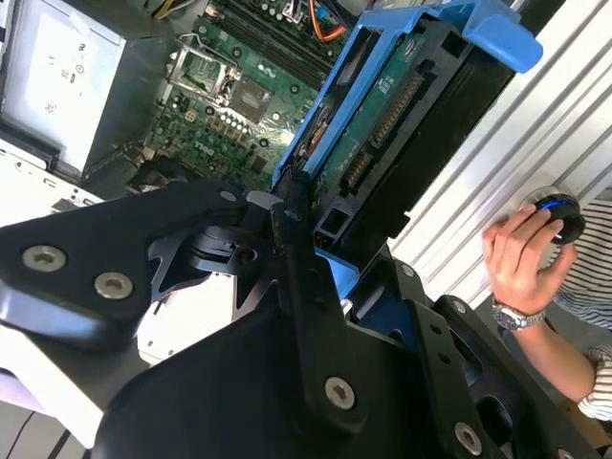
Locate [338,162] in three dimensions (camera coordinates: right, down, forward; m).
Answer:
(0.012, -0.023, 0.136)

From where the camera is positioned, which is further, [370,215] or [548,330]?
[548,330]

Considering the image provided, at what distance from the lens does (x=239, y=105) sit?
0.454 metres

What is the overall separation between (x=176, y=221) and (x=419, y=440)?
7.1cm

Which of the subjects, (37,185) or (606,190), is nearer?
(37,185)

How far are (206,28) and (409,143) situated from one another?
38.9 cm

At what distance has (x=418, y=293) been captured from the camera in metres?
0.121

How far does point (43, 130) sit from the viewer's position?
0.333m

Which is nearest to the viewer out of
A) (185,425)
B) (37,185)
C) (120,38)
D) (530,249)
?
(185,425)

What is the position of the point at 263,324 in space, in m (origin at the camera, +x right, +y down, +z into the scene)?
(-0.009, 0.021, 0.082)

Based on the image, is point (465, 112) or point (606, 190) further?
point (606, 190)

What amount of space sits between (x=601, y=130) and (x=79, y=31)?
22.37 inches

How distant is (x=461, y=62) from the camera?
3.89 inches

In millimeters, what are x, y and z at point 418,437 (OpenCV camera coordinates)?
(22, 41, 72)

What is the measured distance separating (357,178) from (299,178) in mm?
36

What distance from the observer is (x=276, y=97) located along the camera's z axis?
448mm

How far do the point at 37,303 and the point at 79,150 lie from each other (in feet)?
1.093

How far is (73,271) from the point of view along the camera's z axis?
6.7 centimetres

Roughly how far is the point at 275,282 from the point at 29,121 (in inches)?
13.75

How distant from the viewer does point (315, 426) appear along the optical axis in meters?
0.060

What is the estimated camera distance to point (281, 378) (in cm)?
7.2

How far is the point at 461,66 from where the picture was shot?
0.099 m

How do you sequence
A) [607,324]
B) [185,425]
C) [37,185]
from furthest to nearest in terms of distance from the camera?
[607,324] → [37,185] → [185,425]
